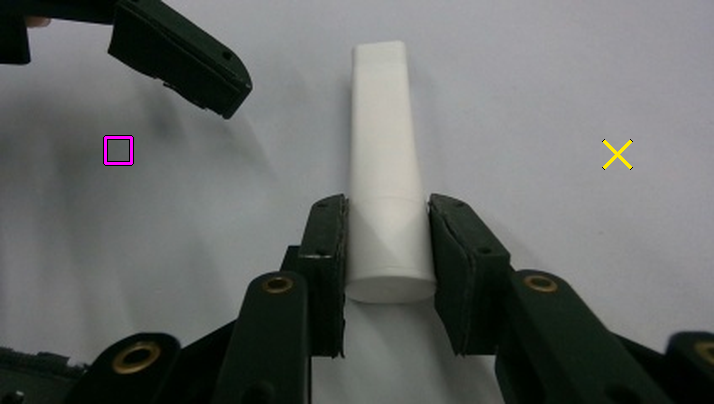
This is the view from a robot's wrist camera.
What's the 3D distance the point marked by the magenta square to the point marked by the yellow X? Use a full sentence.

The point marked by the magenta square and the point marked by the yellow X sit about 0.18m from each other.

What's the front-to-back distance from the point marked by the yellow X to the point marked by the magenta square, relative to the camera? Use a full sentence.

Subtracting the depth of the point marked by the yellow X from that of the point marked by the magenta square gives 0.02m.

